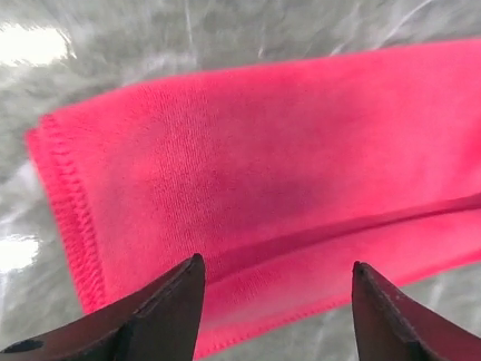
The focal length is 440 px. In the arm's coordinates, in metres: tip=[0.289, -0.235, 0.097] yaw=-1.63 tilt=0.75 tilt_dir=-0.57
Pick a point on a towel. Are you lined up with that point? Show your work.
Towel: pixel (292, 171)
Where the gripper would land if lowered vertically: (220, 219)
Gap right in the picture ≈ 0.039 m
Gap up in the picture ≈ 0.022 m
Picture right, in the arm's axes = (cos(yaw), sin(yaw)) = (cos(-1.63), sin(-1.63)) = (-0.059, -0.998)
Picture up, in the arm's axes = (-sin(yaw), cos(yaw)) = (0.998, -0.059)
Move = gap right · picture right + gap up · picture up = 0.039 · (-0.059, -0.998) + 0.022 · (0.998, -0.059) = (0.020, -0.040) m
New position = tip + move = (0.289, -0.235) + (0.020, -0.040) = (0.309, -0.275) m
Distance to move = √(0.020² + (-0.040)²) = 0.045 m
Lined up (within 0.02 m)? 0.045 ≥ 0.02, so no
